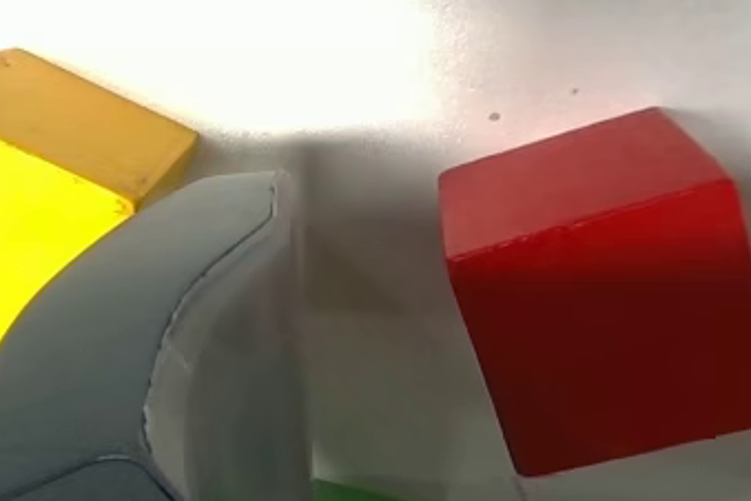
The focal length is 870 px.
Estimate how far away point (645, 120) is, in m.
0.144
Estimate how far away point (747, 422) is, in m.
0.127
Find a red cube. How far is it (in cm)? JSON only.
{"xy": [601, 331], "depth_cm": 12.5}
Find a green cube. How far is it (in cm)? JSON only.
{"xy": [368, 499], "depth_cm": 18.9}
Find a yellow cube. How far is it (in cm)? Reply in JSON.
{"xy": [3, 196], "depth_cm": 13.0}
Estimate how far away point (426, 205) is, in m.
0.162
